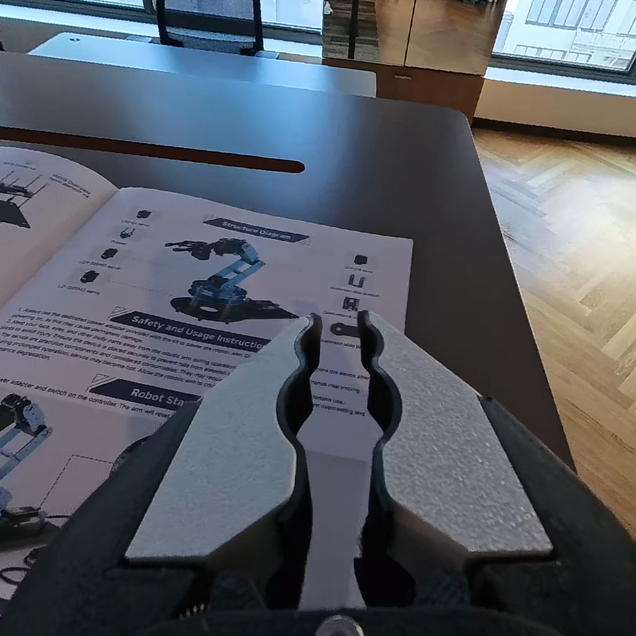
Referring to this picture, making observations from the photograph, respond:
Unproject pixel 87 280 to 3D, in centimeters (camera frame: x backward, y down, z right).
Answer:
(-24.5, -1.8, -12.7)

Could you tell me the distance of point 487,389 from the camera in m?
0.206

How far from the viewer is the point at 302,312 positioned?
23.8cm

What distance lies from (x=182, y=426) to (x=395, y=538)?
0.049 m

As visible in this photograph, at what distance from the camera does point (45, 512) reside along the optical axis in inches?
6.18

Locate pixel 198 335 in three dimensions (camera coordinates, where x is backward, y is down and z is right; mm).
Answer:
(-222, 12, -61)

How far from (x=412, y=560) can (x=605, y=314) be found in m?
2.077

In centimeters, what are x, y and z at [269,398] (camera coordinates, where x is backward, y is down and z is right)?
(-9.5, 2.0, -1.1)

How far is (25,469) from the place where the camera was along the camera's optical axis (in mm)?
168

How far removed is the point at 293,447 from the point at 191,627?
36mm

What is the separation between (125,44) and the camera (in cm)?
174.6

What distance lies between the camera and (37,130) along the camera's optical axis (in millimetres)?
372

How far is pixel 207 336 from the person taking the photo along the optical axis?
22.1cm

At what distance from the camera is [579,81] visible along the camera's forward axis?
293.9 centimetres

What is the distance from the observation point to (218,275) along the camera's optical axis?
0.255 metres
